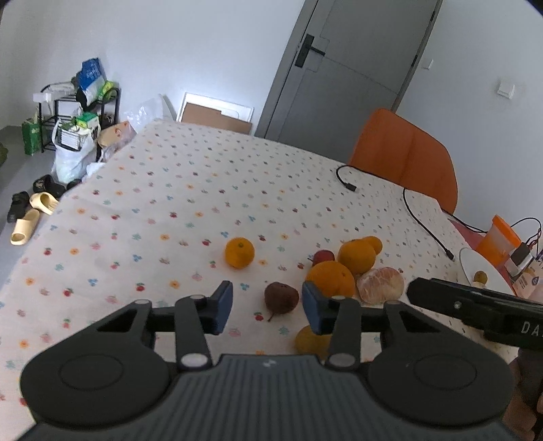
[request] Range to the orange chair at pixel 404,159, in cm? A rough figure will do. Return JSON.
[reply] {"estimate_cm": 73}
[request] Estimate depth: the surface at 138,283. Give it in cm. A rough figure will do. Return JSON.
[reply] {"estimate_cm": 16}
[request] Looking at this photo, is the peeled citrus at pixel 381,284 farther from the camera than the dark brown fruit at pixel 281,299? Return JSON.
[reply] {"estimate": true}
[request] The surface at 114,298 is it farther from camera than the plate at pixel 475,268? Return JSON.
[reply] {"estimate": false}
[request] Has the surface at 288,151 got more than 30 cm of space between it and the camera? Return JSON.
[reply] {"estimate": true}
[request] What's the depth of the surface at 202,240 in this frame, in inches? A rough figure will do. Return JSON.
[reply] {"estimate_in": 9}
